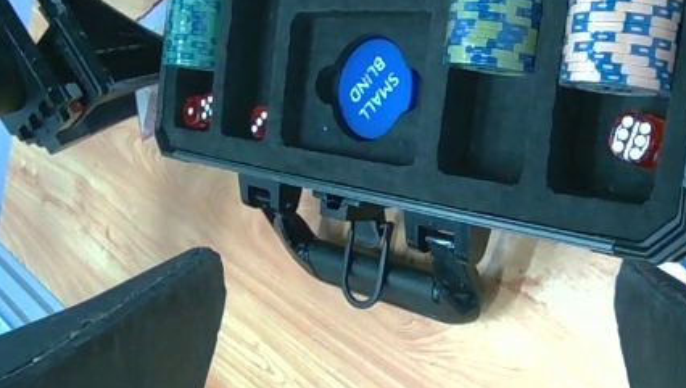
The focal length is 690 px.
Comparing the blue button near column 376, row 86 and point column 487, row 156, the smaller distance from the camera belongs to point column 487, row 156.
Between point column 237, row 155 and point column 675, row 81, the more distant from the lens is point column 237, row 155.
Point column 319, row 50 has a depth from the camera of 357 millimetres.
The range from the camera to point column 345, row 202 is 325 millimetres.
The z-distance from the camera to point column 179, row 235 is 522 millimetres.
